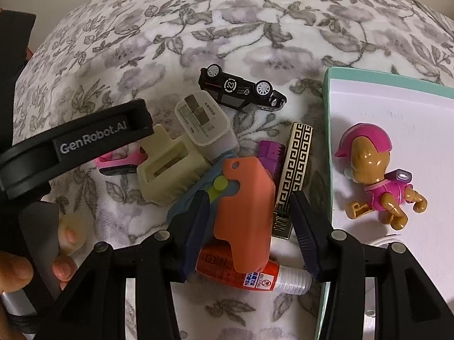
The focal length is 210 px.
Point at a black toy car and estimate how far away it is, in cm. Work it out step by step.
Position in the image: (236, 92)
Opposite edges: (198, 78), (283, 105)
Apparent span = sqrt((283 - 198)^2 + (105 - 78)^2) = 89 px
Physical span ≈ 7.2 cm
Distance from the camera = focal length * physical span / apparent span = 210 * 7.2 / 89 = 17.0 cm
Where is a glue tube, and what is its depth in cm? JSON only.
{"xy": [215, 262], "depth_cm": 11.5}
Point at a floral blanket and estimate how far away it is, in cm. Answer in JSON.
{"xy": [278, 25], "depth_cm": 21.9}
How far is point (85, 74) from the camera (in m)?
0.230
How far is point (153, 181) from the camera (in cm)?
13.3
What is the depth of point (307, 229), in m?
0.081
